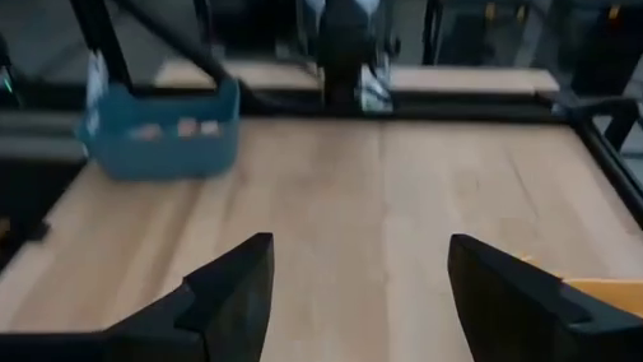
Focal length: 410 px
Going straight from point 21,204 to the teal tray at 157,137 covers 8 inches.
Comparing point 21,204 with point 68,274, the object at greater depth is point 21,204.
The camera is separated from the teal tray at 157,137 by 20 inches.
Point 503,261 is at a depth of 3 inches.
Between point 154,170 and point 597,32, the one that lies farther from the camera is point 597,32.
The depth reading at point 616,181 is 21 inches.
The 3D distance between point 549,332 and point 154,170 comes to 22 inches.
